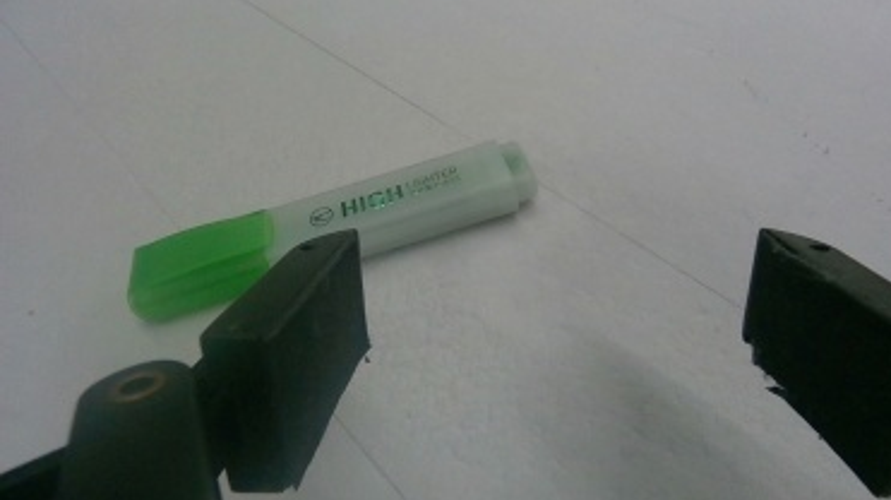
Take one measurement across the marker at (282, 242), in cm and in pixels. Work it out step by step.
True size ≈ 12.0 cm
Edge pixels: (128, 289), (530, 167)
Size in the image = √((530 − 128)² + (289 − 167)²) = 420 px
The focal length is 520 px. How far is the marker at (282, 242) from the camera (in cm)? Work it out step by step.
Depth = focal length × true size ÷ size in the image = 520 × 12.0 ÷ 420 = 14.9 cm
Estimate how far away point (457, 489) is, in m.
0.121
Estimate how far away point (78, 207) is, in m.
0.186
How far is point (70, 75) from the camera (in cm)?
23.8
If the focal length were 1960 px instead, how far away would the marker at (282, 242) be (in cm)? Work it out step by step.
Depth = focal length × true size ÷ size in the image = 1960 × 12.0 ÷ 420 = 56.0 cm
